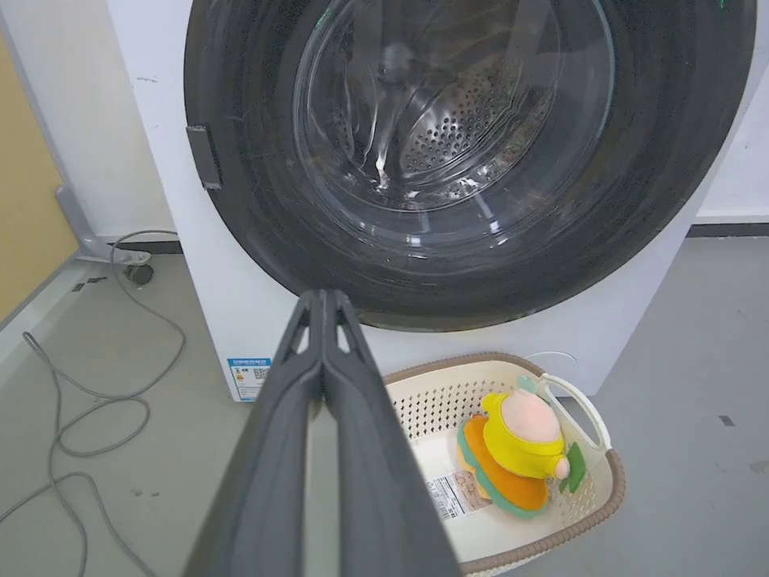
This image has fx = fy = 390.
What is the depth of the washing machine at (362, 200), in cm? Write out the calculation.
True span ≈ 59.7 cm
Endpoints: (167, 200), (701, 200)
Apparent span = 701 - 167 = 534 px
Distance from the camera = focal length · true span / apparent span = 390 · 59.7 / 534 = 43.6 cm
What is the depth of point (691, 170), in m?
0.35
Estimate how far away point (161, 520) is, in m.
0.56
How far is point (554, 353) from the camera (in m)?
0.57
